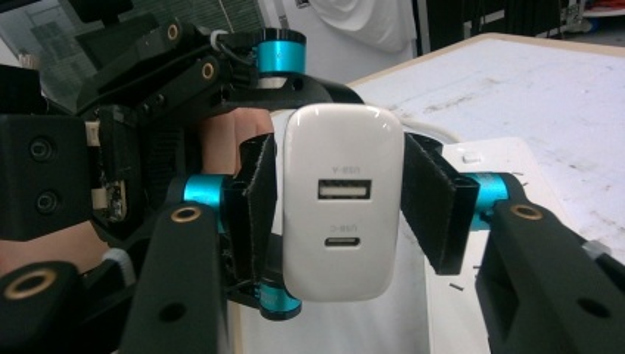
What's the grasp width for the charger at (344, 137) in inches? -> Around 1.3 inches.
camera to the charger at (344, 137) distance pls
[inches] -> Around 3.4 inches.
The charger at (344, 137) length in inches? -> Around 2.2 inches.
